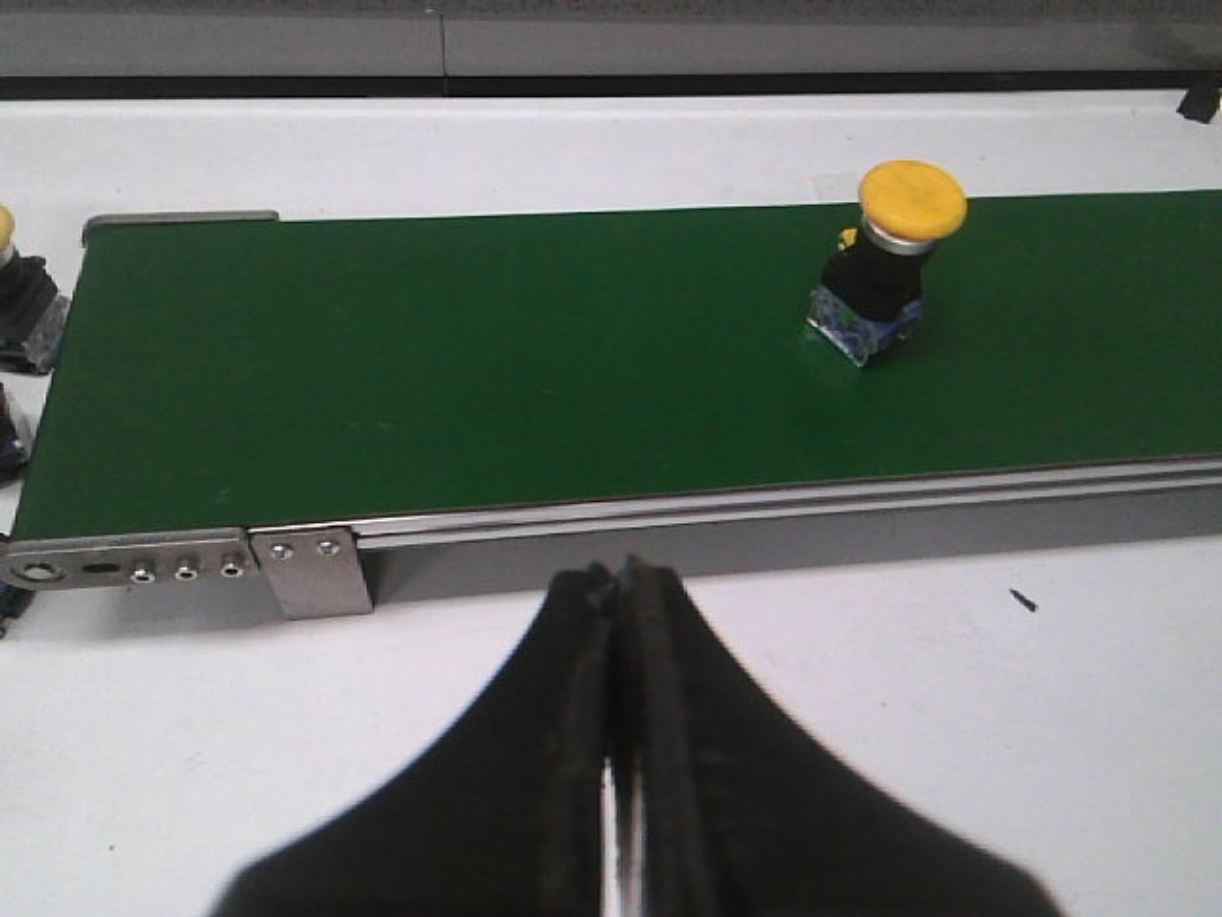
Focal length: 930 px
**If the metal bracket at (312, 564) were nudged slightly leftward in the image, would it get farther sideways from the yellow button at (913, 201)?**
Yes.

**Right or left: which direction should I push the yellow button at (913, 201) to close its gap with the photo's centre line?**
Left.

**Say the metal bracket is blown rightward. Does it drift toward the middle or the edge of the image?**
The middle.

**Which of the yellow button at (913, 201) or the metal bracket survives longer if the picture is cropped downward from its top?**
The metal bracket.

